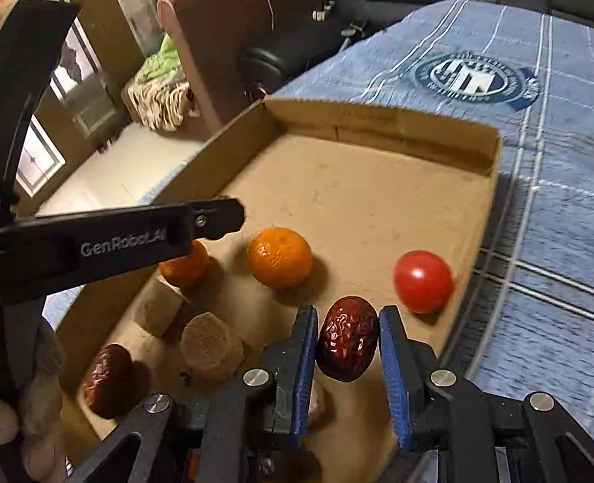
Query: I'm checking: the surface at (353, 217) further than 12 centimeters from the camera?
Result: Yes.
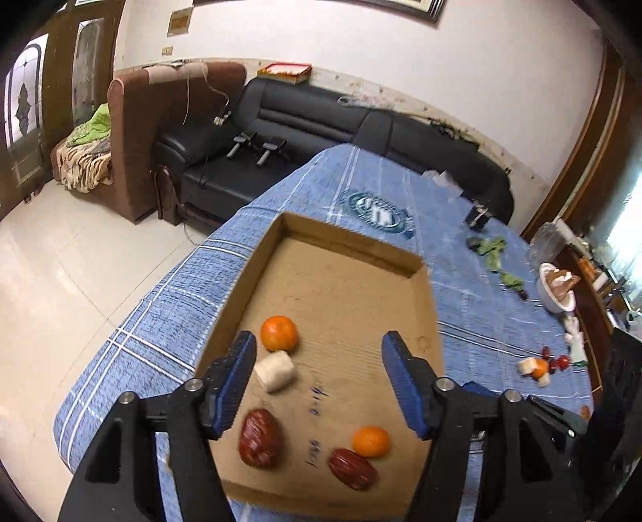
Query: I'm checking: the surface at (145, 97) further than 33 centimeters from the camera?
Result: Yes.
